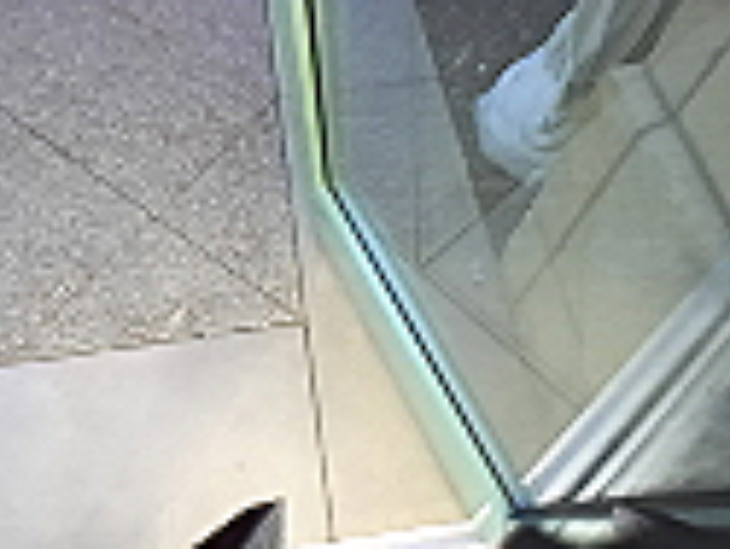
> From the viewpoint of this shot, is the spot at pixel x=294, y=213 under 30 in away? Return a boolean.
False
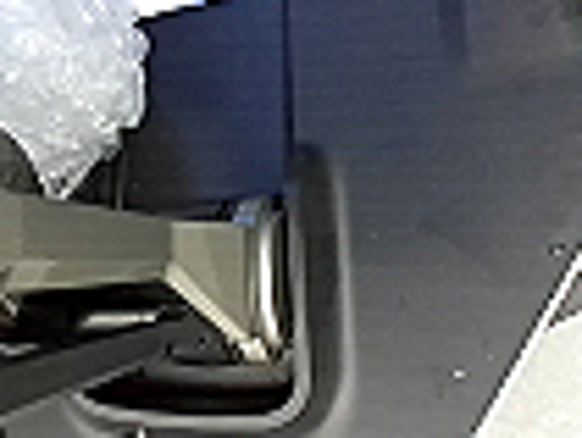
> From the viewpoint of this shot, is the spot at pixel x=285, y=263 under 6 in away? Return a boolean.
False
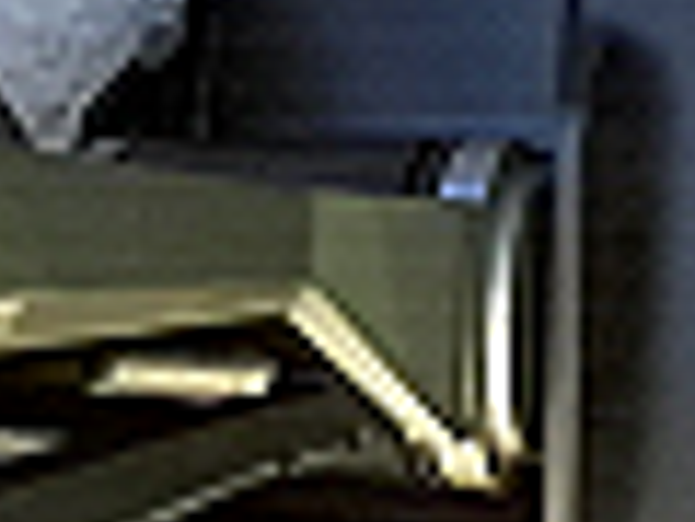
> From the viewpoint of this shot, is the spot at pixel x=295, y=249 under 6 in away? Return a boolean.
False
